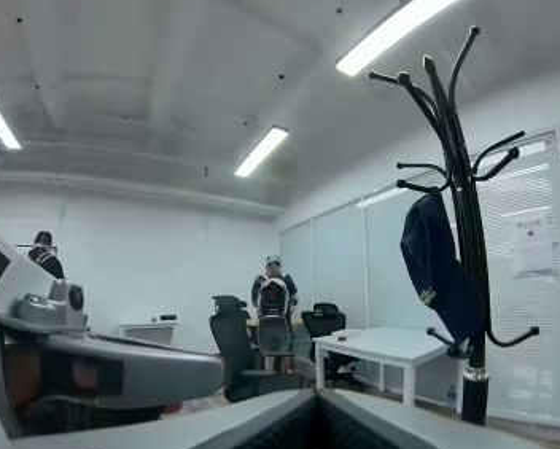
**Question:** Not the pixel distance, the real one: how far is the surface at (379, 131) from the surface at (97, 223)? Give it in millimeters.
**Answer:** Roughly 4332 mm in a straight line.

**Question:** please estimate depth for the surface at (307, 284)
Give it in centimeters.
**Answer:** 371 cm or so.

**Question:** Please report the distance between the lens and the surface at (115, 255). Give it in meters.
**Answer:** I'd estimate 3.44 m.

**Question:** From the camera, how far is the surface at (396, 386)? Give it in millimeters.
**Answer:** The surface at (396, 386) sits about 1967 mm away.

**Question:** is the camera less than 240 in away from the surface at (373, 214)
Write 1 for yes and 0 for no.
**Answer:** 1

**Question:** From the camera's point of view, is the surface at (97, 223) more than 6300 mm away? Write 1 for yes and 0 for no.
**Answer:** 0

